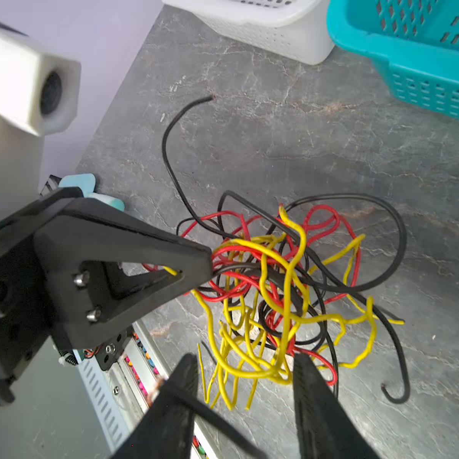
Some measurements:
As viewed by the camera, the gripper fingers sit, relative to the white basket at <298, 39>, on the left.
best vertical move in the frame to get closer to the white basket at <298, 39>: up
